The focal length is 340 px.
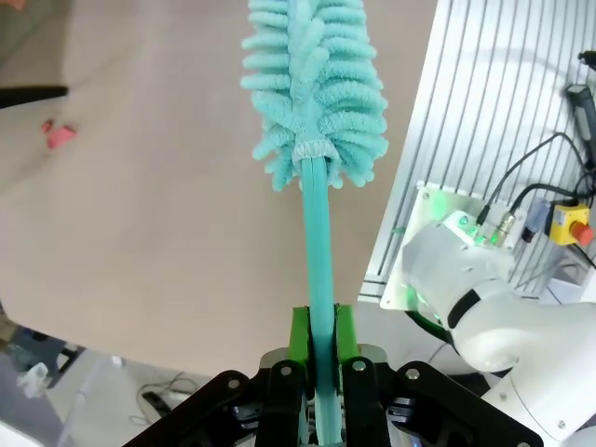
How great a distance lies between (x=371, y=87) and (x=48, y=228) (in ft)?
1.476

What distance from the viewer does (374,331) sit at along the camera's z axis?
1.583 m

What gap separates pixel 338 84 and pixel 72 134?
35.3 centimetres

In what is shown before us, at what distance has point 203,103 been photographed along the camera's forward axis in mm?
326

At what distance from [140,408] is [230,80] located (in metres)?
2.253

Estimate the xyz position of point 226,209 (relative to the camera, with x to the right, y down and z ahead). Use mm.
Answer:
(-85, -22, 376)

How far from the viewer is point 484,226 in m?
0.500

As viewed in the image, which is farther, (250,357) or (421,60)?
(250,357)

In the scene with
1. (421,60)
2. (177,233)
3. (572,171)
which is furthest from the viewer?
(572,171)

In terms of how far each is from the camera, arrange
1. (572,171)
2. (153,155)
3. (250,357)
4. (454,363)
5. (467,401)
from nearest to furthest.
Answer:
(467,401) → (153,155) → (250,357) → (572,171) → (454,363)

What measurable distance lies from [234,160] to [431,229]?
1.129 ft

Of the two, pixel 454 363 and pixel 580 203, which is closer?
pixel 580 203

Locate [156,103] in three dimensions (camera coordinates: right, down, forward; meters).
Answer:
(-0.155, -0.134, 0.322)

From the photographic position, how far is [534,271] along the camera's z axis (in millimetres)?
606

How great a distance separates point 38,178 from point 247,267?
306mm

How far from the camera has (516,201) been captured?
48.1 centimetres

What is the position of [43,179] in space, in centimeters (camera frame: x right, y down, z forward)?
(-33.4, -6.5, 34.4)

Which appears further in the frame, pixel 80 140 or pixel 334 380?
pixel 80 140

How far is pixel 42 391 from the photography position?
3.678 feet

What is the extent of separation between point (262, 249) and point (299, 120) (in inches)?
11.25

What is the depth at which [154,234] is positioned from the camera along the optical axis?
383 mm

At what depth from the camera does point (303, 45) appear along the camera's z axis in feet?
0.394

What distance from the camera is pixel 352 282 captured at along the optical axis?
0.425m
